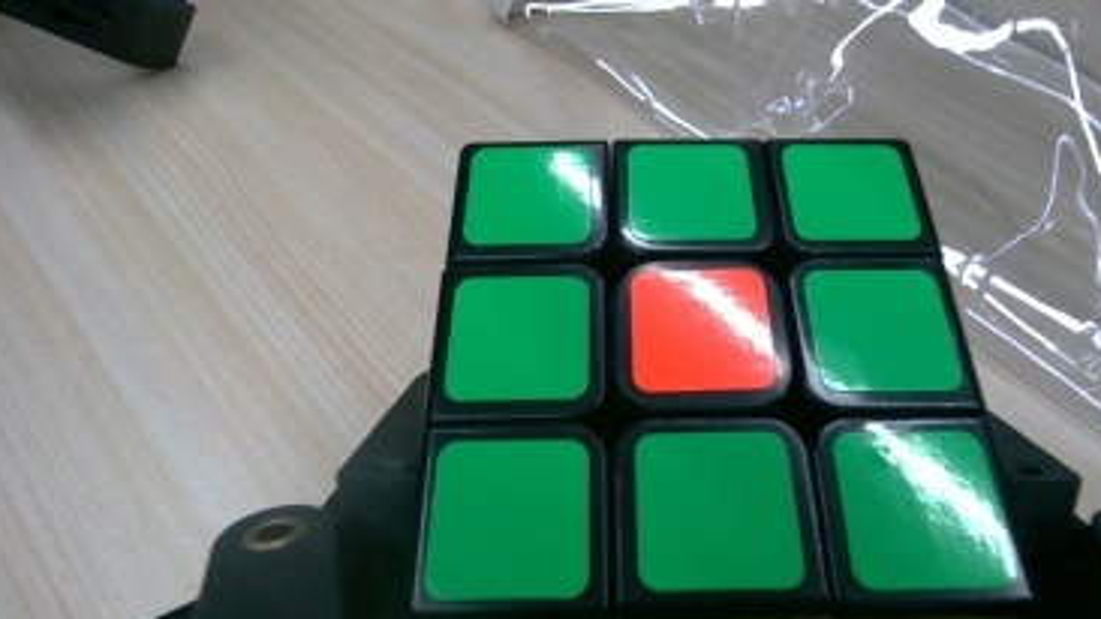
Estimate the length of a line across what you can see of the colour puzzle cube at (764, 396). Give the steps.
Actual span ≈ 5.0 cm
Edges: (431, 396), (979, 396)
Span in the image = 979 − 431 = 548 px
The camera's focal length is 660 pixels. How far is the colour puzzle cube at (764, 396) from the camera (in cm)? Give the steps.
Depth = focal length × actual span ÷ span in the image = 660 × 5.0 ÷ 548 = 6.0 cm
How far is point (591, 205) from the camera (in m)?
0.071
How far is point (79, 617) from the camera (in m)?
0.124
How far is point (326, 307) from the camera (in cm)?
15.7
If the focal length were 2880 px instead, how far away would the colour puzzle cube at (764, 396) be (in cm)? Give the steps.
Depth = focal length × actual span ÷ span in the image = 2880 × 5.0 ÷ 548 = 26.3 cm
